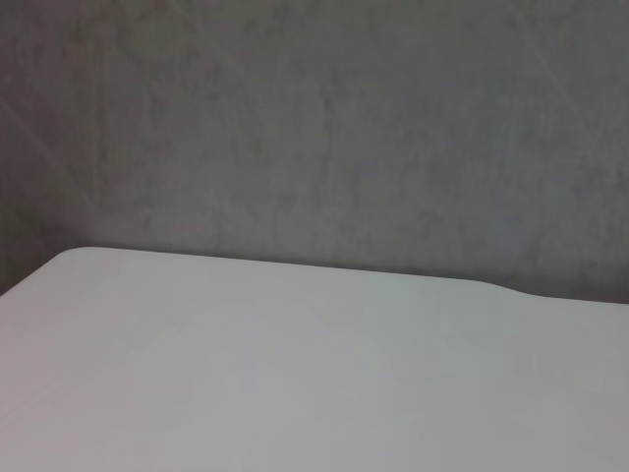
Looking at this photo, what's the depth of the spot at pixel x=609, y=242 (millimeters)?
About 561 mm.
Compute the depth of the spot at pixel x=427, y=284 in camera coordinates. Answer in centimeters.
About 55.5 cm.
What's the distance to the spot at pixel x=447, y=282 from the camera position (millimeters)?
About 563 mm.
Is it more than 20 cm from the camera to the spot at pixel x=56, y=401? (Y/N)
Y.
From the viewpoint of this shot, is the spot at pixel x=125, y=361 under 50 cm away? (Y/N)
Y.
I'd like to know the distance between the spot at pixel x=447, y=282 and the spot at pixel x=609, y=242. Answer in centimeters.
About 15.4 cm.
